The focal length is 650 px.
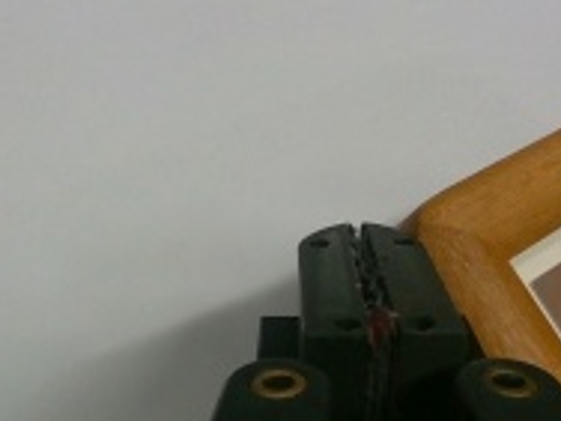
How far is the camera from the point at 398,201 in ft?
0.594

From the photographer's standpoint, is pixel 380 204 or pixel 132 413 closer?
pixel 132 413

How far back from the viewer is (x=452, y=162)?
0.635ft

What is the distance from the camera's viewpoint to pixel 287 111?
197mm

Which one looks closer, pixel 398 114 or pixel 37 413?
pixel 37 413

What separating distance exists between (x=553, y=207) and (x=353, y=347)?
0.093m

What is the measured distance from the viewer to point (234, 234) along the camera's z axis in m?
0.167

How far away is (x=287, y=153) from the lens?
0.186m

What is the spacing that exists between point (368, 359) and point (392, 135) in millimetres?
125

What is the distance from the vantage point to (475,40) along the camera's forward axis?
9.13 inches

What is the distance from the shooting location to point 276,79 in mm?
205

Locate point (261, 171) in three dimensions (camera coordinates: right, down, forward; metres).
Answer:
(-0.005, -0.010, 0.181)

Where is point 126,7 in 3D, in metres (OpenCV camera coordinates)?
(-0.049, -0.065, 0.216)

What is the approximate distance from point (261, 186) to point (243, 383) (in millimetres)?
107

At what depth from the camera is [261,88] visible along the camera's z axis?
0.201m

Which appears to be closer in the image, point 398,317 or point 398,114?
point 398,317

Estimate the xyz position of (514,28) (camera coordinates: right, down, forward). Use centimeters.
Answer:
(8.6, -6.6, 24.0)

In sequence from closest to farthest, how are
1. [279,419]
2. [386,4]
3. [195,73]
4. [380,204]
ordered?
[279,419], [380,204], [195,73], [386,4]

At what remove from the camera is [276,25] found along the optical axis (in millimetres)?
221

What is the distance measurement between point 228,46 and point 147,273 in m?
0.088

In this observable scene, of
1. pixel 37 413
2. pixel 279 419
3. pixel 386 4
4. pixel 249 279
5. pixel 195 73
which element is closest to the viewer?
pixel 279 419

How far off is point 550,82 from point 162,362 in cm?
16.4
